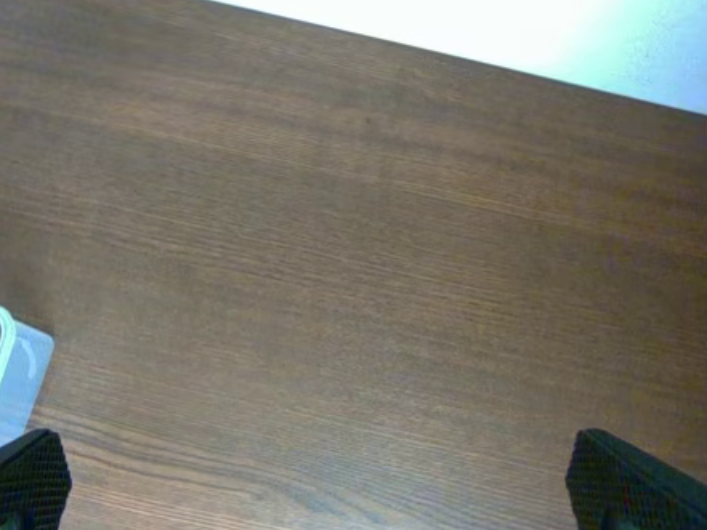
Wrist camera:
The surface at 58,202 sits 16.6 inches from the camera.
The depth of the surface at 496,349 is 17.9 inches.
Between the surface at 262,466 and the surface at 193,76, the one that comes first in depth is the surface at 262,466.
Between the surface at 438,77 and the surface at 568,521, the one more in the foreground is the surface at 568,521.
